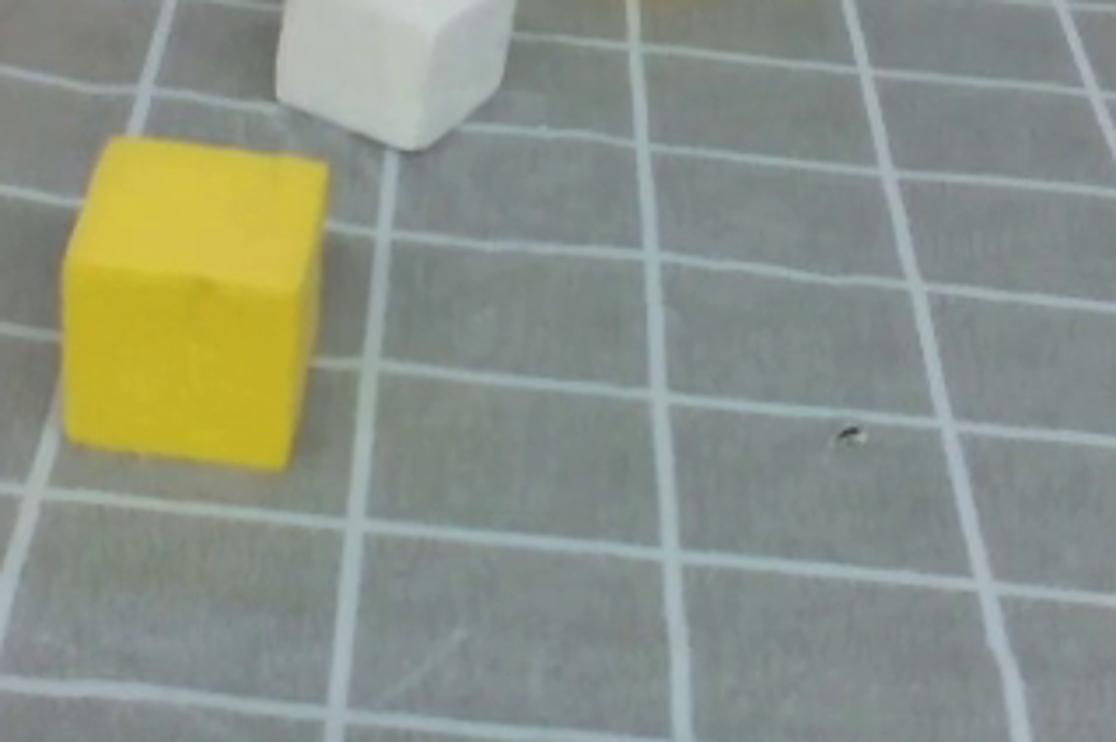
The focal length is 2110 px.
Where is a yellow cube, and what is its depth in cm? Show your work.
Location: (194, 257)
Opposite edges: (169, 453), (210, 148)
Apparent span = √((210 − 169)² + (453 − 148)²) = 308 px
True span ≈ 4.9 cm
Depth = focal length × true span ÷ apparent span = 2110 × 4.9 ÷ 308 = 33.6 cm
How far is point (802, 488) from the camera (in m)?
0.345
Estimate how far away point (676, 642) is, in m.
0.316
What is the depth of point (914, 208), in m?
0.414
